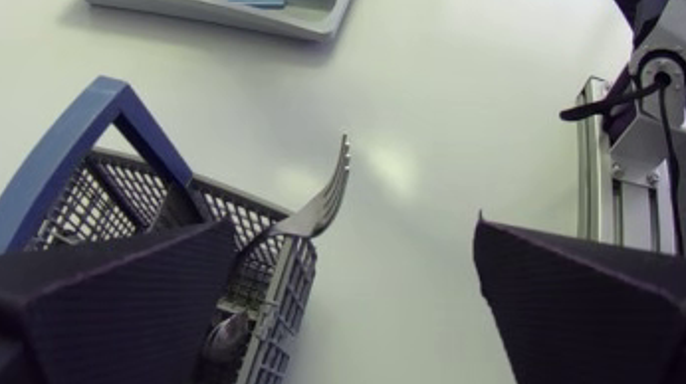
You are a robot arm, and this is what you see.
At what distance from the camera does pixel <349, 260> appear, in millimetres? The camera is separated from pixel <349, 260> by 347 mm.
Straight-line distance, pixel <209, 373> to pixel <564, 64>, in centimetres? Between pixel <209, 373> and pixel <564, 64>, the distance is 46 cm.
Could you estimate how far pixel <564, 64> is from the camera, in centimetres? In camera coordinates, pixel <564, 64> has a depth of 45 cm.
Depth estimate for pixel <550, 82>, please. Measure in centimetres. From where the picture was taken, pixel <550, 82> is about 44 cm away.
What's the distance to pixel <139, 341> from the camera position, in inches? The z-distance from the camera to pixel <139, 341> is 3 in.
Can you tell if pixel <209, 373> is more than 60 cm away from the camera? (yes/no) no
